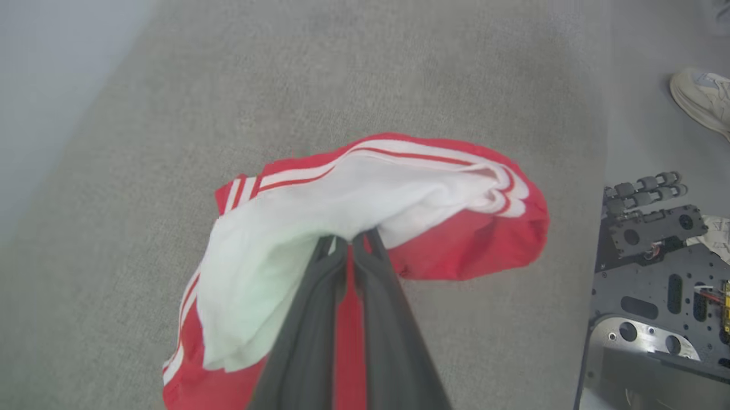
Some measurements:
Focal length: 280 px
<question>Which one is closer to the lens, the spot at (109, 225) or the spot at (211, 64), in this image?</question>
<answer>Going with the spot at (109, 225).</answer>
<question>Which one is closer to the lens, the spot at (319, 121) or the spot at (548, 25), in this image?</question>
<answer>Going with the spot at (319, 121).</answer>
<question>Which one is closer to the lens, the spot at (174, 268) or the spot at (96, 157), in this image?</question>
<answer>Going with the spot at (174, 268).</answer>
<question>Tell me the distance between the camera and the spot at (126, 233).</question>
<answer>About 0.223 metres from the camera.</answer>
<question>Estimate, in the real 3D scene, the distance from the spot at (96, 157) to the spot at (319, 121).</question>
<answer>Roughly 0.217 metres in a straight line.</answer>
